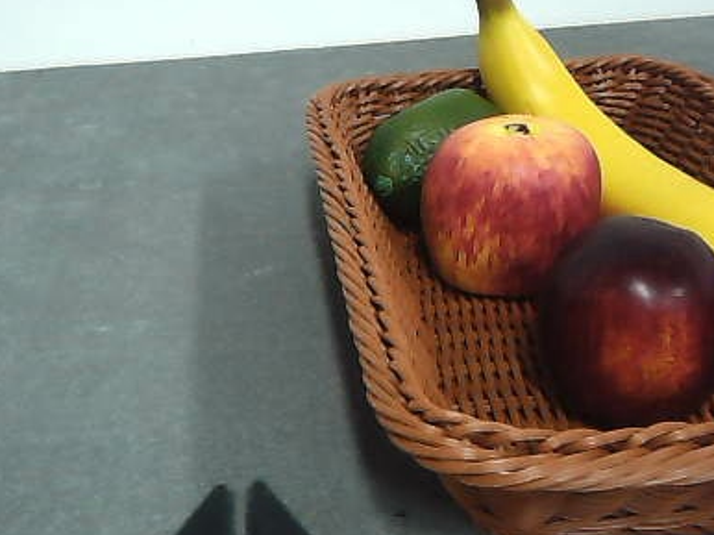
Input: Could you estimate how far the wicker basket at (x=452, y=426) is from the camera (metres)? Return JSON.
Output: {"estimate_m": 0.213}
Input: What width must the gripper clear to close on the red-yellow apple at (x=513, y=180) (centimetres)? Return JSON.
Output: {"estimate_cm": 6.7}
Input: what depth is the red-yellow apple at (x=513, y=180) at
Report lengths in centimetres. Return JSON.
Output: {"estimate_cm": 31.6}
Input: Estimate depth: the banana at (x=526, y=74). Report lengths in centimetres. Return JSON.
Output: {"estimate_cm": 39.2}
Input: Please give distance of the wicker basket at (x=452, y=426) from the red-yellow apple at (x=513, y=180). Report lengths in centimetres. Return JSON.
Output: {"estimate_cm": 13.8}
